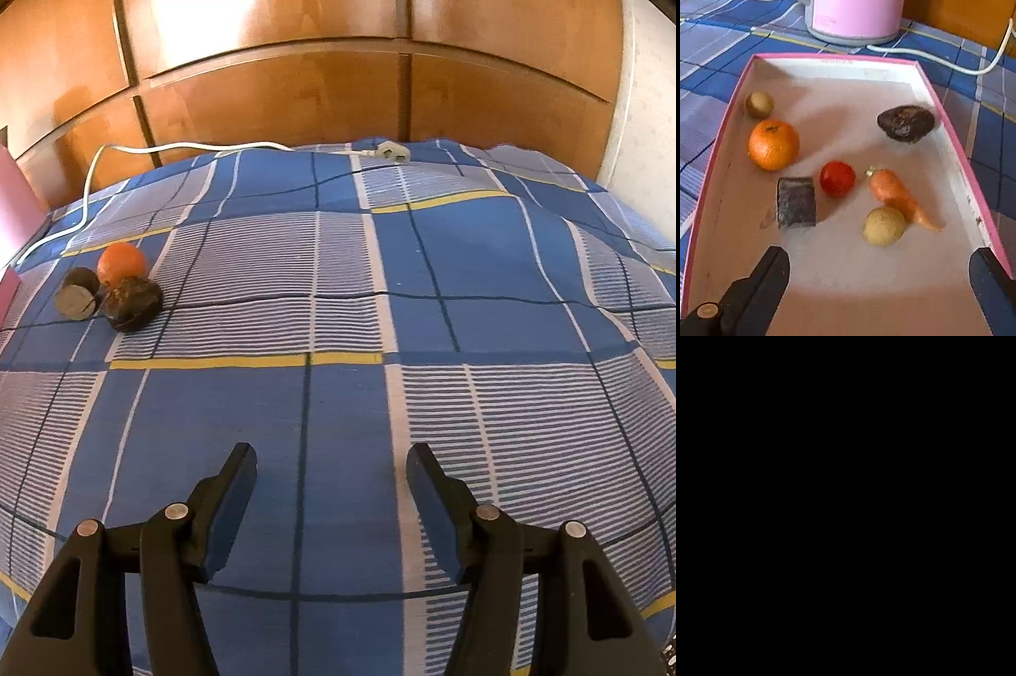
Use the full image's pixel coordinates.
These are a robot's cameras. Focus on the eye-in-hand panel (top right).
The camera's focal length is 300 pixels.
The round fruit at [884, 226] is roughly 25 mm across.
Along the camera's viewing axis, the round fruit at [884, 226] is 183 mm out.
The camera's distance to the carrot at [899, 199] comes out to 206 mm.
